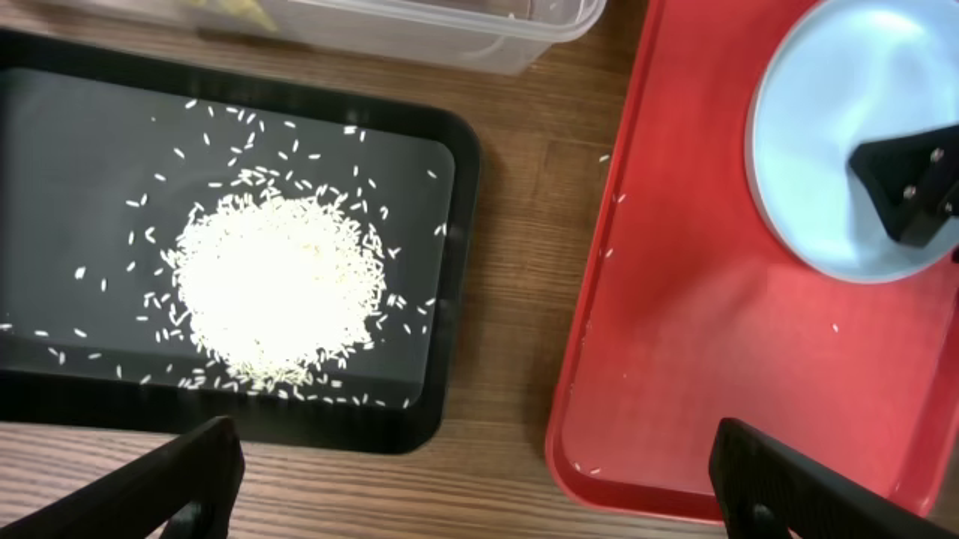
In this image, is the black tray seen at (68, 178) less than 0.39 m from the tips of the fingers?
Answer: yes
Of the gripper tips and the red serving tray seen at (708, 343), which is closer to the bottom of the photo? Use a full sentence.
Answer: The gripper tips are nearer the bottom of the photo than the red serving tray seen at (708, 343).
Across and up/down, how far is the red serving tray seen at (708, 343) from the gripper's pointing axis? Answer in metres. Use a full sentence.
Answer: The alignment correction needed for the red serving tray seen at (708, 343) in the gripper's own frame is 0.154 m to the right and 0.115 m down.
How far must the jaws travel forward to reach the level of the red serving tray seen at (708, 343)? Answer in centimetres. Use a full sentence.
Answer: Depth-wise, along the approach, the red serving tray seen at (708, 343) lies in front of the fingers by 20.1 cm.
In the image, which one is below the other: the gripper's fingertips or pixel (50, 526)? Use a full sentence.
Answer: In the image, pixel (50, 526) is below the gripper's fingertips.
